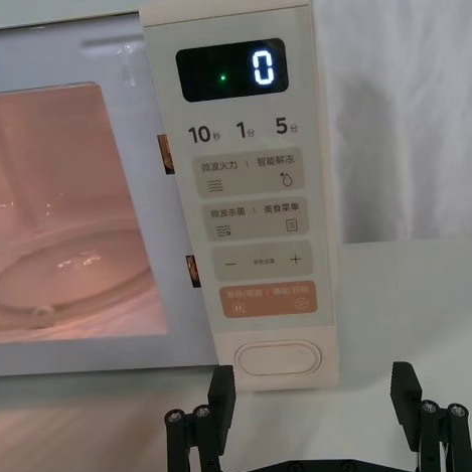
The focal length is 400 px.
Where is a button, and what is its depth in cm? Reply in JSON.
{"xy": [280, 357], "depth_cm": 26.4}
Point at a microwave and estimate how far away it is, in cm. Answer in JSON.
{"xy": [90, 279], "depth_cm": 38.1}
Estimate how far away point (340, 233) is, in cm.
59.3
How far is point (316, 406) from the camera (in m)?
0.280
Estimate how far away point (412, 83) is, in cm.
50.5
